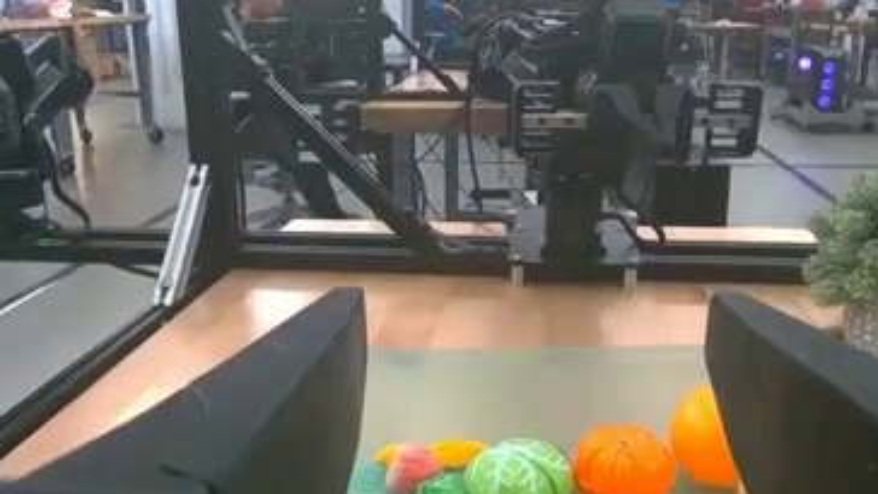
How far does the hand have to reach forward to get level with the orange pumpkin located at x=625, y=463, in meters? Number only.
0.232

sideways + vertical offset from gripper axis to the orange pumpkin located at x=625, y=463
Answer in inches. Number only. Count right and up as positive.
(+2.9, -8.0)

